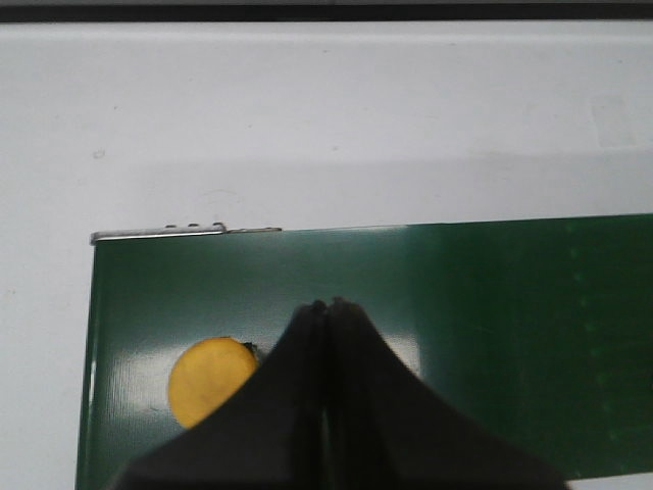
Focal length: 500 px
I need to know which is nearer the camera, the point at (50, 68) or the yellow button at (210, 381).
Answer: the yellow button at (210, 381)
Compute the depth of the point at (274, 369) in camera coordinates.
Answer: around 3.4 inches
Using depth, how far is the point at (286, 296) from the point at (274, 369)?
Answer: around 8.0 inches
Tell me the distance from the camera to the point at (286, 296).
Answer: around 11.4 inches
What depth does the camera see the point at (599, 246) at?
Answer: around 11.9 inches
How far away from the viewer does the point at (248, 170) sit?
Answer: around 15.0 inches
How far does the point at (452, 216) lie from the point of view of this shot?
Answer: around 14.8 inches
